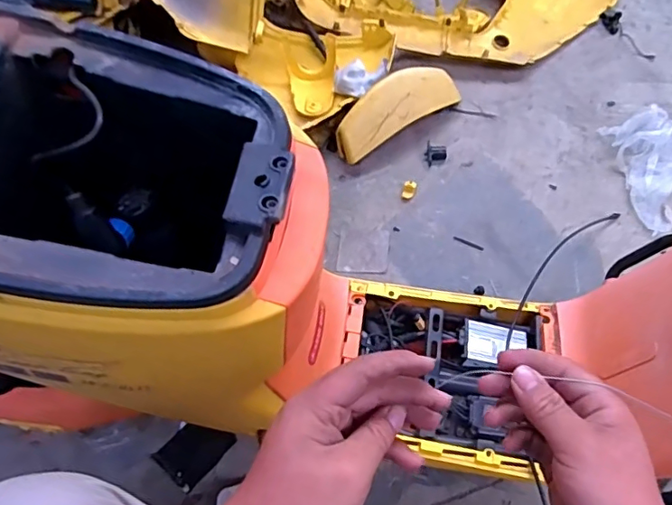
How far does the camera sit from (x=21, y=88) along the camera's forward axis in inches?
20.35

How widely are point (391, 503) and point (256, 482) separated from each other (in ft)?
1.876

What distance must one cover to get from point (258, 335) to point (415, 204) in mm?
725

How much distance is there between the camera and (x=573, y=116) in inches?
47.24

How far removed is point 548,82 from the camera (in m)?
1.259

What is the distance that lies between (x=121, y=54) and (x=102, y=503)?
1.228 feet

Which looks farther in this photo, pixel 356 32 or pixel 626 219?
pixel 356 32

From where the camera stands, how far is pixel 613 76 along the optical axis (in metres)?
1.250

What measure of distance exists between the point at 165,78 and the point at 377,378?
0.354 metres

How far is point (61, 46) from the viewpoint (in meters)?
0.534

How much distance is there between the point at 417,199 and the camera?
111.6 centimetres

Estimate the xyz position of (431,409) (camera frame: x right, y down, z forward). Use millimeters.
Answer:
(61, 100, 325)

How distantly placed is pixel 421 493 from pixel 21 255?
627 mm

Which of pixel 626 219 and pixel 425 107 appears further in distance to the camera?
pixel 425 107

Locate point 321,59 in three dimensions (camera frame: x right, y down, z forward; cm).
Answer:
(-2.0, -41.4, 125.6)

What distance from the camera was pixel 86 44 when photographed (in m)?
0.534

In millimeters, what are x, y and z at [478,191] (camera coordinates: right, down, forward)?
(301, -124, 1106)

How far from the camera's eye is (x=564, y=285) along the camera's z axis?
3.199 ft

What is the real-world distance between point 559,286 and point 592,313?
250mm

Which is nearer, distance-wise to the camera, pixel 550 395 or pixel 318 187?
pixel 550 395

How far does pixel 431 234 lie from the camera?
1.060 metres

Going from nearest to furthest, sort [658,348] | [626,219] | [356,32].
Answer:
[658,348] → [626,219] → [356,32]

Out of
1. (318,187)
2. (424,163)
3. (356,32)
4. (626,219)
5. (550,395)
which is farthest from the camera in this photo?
(356,32)
